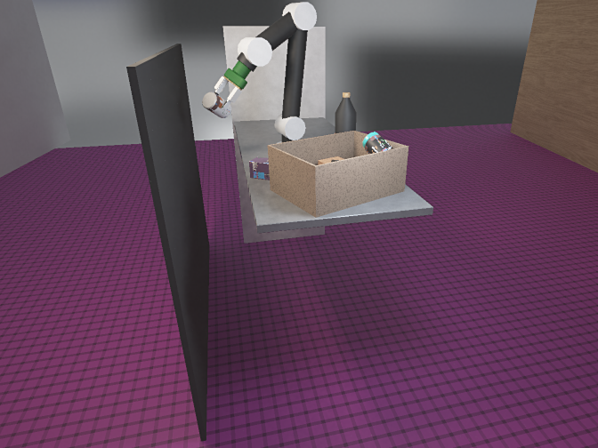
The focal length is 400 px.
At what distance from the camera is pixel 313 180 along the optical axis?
124.0cm

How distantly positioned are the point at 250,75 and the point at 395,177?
149.3 cm

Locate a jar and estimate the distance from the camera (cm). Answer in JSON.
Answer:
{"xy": [375, 143], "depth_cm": 137.5}

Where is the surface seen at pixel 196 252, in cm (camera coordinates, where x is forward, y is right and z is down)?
(198.5, -49.1, 13.3)

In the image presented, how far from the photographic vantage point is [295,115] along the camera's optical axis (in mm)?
1889

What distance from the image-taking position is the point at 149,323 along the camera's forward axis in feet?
7.360

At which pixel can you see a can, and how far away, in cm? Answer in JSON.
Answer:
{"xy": [215, 105], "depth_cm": 170.1}

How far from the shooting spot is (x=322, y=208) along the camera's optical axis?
1.288 meters

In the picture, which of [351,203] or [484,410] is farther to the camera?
[484,410]

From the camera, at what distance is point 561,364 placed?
1.838 metres

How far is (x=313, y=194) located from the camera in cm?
126.2

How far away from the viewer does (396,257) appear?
2.777m

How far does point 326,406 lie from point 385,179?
996mm

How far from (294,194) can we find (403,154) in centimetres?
41.1

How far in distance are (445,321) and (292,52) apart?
1.578 m

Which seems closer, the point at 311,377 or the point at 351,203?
the point at 351,203

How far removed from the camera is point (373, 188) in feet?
4.532

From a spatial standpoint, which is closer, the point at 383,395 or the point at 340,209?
the point at 340,209

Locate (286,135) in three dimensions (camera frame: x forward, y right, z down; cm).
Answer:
(189.2, -5.7, -41.5)
